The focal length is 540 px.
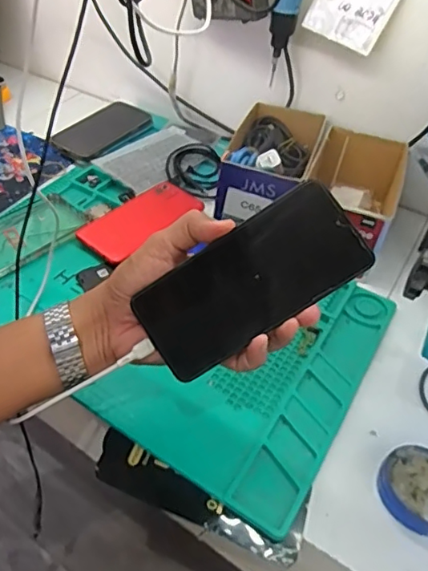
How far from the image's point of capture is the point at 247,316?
1.286 feet

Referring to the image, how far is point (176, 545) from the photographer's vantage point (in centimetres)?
115.2

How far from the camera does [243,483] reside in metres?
0.455

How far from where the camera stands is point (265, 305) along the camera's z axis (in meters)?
0.392

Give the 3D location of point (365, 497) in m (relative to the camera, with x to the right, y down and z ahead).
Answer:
(0.112, 0.161, 0.469)

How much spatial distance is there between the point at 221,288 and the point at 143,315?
2.35 inches

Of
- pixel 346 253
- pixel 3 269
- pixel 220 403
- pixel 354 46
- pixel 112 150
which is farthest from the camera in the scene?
pixel 112 150

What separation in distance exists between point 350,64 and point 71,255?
1.383ft

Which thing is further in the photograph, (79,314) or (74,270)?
(74,270)

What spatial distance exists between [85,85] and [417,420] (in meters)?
0.712

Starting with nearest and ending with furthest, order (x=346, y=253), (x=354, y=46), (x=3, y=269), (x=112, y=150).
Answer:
(x=346, y=253)
(x=3, y=269)
(x=354, y=46)
(x=112, y=150)

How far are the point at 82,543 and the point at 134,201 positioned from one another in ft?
2.577

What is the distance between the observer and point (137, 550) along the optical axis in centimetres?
113.7

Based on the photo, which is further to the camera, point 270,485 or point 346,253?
point 270,485

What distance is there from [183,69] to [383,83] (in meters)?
0.281

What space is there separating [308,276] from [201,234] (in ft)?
0.259

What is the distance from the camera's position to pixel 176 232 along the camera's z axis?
1.299ft

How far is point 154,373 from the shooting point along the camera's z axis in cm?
51.5

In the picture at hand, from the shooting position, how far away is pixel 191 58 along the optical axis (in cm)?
77.7

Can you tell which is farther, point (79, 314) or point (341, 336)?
point (341, 336)

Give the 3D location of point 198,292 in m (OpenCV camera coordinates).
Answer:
(-0.014, 0.003, 0.389)

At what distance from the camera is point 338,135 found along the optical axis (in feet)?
2.357

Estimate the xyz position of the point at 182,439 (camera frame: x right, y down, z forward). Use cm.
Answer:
(-3.1, 12.7, 47.8)
